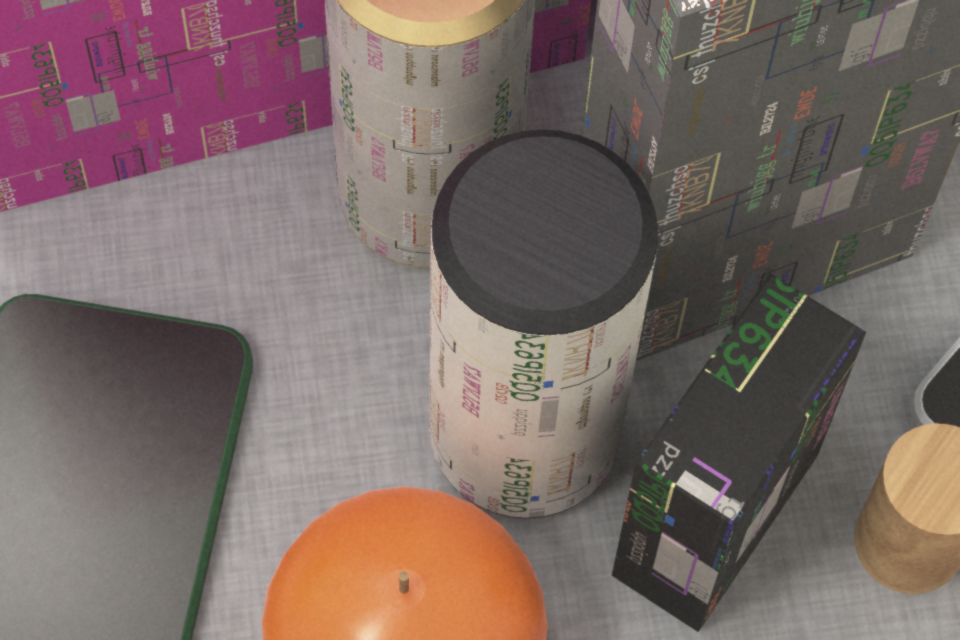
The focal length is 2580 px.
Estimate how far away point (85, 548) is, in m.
0.696
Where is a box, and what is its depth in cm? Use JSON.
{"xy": [734, 451], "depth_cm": 62.5}
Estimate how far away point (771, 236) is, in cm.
68.6
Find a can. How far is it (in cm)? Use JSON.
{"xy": [536, 318], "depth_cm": 59.0}
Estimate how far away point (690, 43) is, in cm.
56.5
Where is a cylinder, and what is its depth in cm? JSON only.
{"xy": [914, 513], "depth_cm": 66.1}
